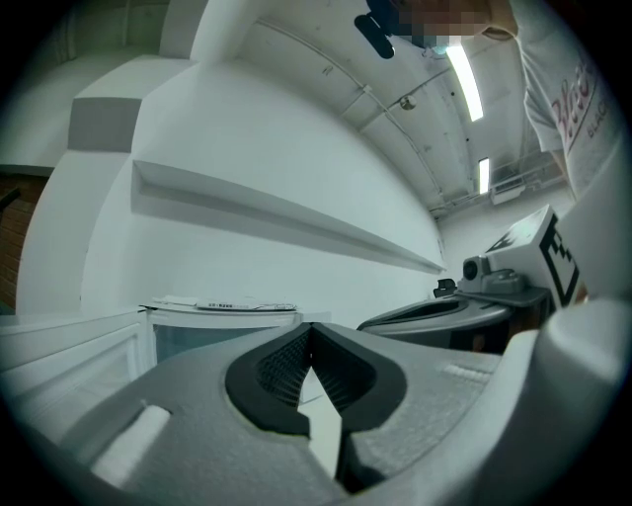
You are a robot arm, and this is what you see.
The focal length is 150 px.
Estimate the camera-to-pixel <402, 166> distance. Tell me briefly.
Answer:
Approximately 2171 millimetres.
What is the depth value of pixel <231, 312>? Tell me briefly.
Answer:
276 millimetres from the camera.
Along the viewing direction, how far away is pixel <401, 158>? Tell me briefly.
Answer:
Roughly 2017 millimetres from the viewpoint.
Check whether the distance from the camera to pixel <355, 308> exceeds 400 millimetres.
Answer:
yep
